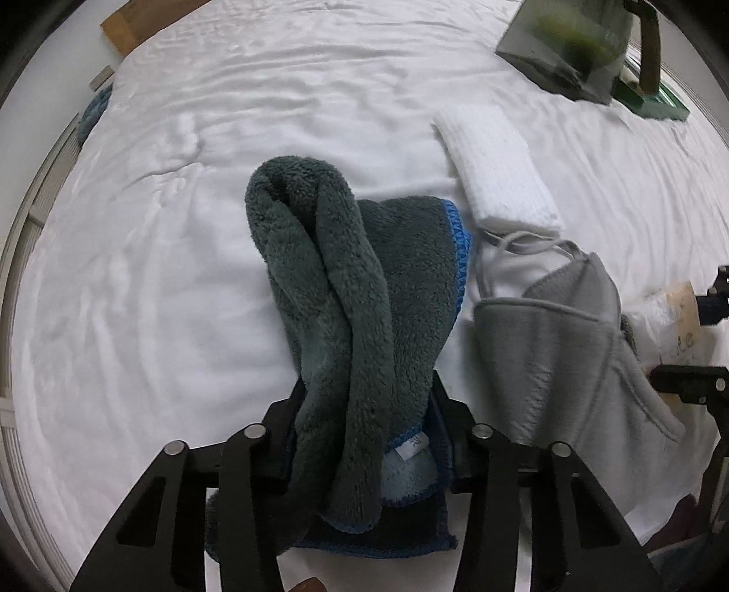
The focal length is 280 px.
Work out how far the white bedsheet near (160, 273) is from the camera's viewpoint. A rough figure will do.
131 mm.
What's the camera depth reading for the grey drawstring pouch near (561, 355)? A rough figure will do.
74 mm.
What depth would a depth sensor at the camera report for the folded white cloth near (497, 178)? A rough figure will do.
115 mm.
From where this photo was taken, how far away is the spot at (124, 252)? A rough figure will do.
142 mm.
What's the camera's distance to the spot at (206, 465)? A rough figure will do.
64 mm.
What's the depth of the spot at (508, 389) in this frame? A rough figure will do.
87 mm.
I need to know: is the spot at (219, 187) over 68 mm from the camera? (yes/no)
Yes.
